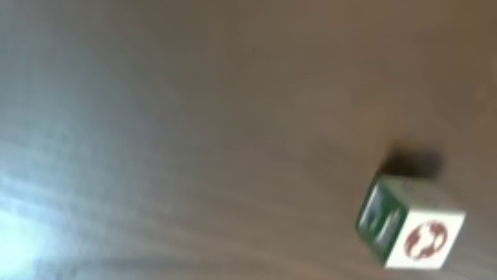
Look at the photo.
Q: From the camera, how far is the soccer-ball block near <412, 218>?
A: 249 mm
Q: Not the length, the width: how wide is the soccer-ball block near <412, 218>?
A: 40 mm
